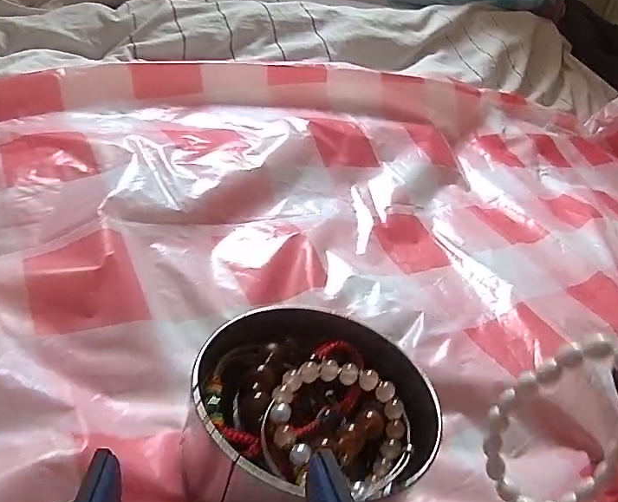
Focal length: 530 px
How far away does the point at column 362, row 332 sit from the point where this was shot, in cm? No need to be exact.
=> About 24 cm.
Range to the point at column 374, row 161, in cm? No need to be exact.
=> About 43 cm.
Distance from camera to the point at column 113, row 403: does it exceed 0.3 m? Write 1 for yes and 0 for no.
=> 0
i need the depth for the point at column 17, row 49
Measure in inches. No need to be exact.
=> About 18 in.
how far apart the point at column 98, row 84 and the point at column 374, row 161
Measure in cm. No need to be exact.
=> About 22 cm.
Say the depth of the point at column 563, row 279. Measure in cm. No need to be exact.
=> About 37 cm.
